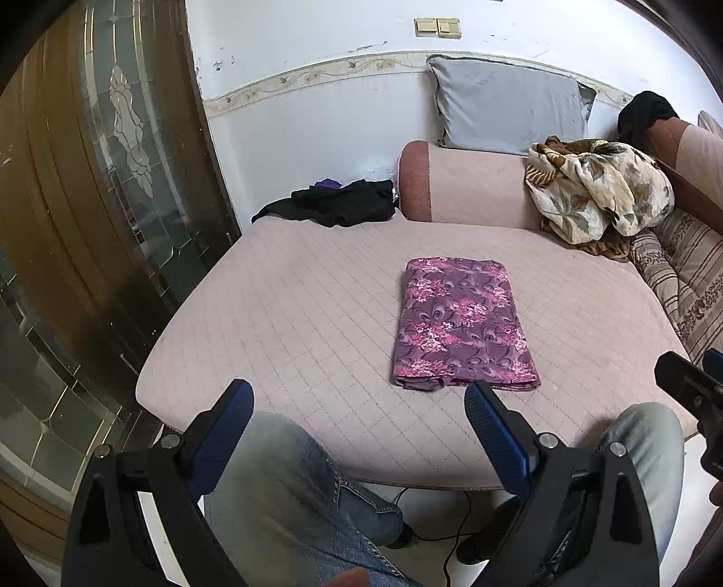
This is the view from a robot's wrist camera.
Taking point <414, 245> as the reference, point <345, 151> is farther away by 318 millimetres.
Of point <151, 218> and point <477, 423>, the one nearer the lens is point <477, 423>.
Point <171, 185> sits 857 millimetres from the camera.
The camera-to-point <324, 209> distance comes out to 849 millimetres.
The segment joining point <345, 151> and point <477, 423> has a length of 1173 millimetres.
